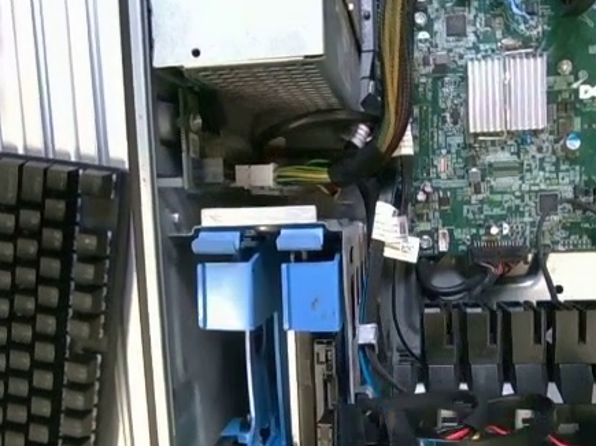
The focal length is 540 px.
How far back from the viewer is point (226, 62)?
0.644 ft

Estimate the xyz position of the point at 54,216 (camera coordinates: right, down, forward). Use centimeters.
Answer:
(-15.8, -0.4, 36.0)

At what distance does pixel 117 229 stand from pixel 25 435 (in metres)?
0.159

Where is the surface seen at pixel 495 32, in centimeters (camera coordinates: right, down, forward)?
(11.6, -11.3, 31.7)

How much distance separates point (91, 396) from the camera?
0.367 m

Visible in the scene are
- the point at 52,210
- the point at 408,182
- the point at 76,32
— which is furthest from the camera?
the point at 76,32

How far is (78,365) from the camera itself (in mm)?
362

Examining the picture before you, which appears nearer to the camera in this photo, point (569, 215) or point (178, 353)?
point (178, 353)

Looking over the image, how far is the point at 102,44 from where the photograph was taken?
0.390 meters

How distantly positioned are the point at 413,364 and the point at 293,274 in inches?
3.75

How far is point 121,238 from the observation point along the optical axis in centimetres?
37.6

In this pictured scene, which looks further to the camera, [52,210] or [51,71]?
[51,71]

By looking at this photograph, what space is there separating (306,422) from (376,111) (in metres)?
0.161

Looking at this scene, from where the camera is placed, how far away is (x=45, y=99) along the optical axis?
399 millimetres

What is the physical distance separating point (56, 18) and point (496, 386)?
37.4cm

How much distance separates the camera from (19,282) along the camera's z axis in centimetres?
37.0

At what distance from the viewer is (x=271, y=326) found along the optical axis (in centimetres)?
24.6

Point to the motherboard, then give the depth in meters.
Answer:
[577,74], 0.309 meters
